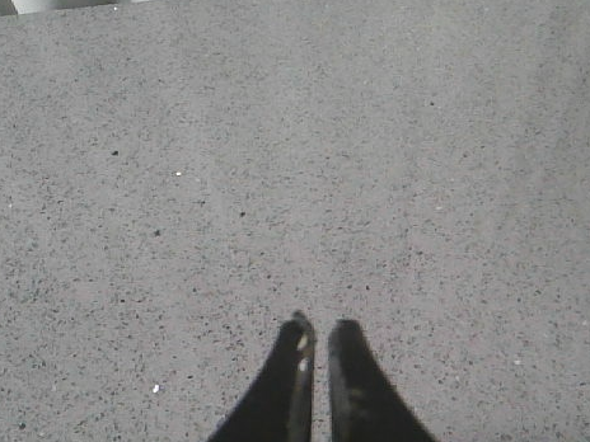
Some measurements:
If you stretched a string from pixel 151,441 straight to pixel 144,300, how long would it be (centimetres)? Just the number.
9.1
Which one's nearer, pixel 144,300 or pixel 148,24?
pixel 144,300
I'd like the distance from the camera to pixel 168,236. (in centimetres) Just the number.
43.7
